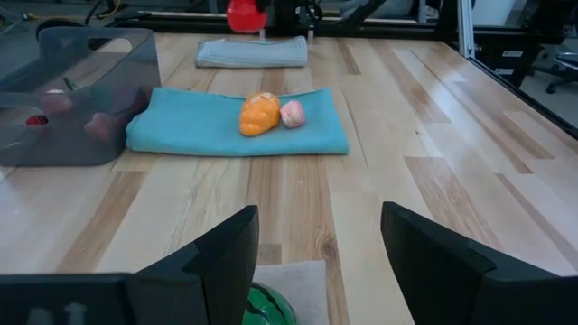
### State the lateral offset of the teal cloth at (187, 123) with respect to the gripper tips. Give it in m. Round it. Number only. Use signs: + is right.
-0.13

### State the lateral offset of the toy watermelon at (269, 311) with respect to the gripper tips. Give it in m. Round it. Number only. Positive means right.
-0.02

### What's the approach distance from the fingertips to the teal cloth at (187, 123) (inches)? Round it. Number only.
9

